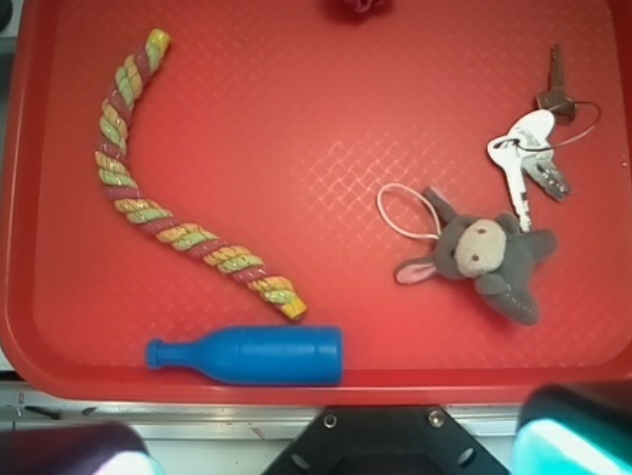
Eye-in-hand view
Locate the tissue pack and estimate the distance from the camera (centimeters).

not in frame

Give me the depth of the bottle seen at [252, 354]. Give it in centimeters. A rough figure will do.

about 25 centimeters

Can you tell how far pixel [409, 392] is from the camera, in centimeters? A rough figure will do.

about 26 centimeters

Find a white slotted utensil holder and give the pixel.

no white slotted utensil holder visible

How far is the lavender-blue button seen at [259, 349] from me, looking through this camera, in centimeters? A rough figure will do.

no lavender-blue button in view

